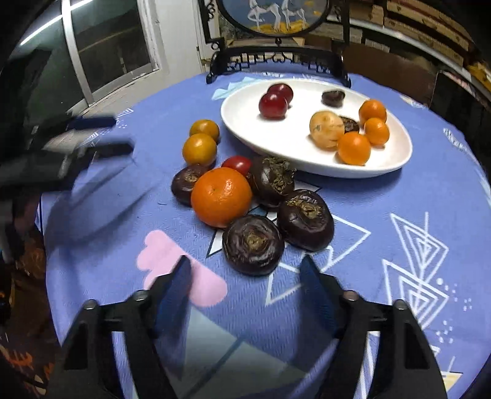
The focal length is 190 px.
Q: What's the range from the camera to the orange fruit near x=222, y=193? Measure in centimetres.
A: Approximately 12.8 centimetres.
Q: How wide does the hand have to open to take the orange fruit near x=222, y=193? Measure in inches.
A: Approximately 1.8 inches.
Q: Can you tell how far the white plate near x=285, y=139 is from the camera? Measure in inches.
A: Approximately 8.1 inches.
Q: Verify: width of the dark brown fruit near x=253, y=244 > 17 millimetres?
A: Yes.
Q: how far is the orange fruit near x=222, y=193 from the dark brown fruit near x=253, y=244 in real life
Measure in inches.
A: Approximately 1.6 inches.
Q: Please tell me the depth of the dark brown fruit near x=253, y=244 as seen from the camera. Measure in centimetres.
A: Approximately 11.8 centimetres.
